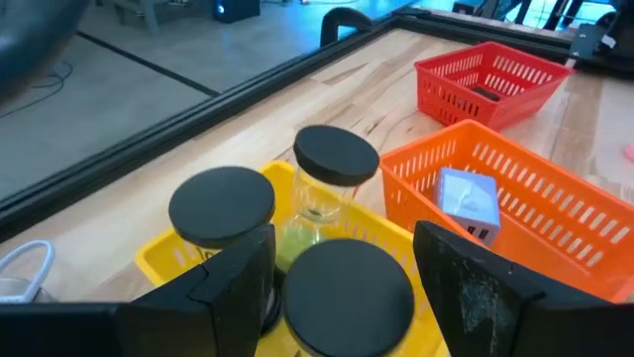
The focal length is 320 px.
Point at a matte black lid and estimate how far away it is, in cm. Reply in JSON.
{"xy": [338, 158], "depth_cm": 15.9}
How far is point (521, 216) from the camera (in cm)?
25.9
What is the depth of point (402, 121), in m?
0.386
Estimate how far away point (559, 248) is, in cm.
24.1
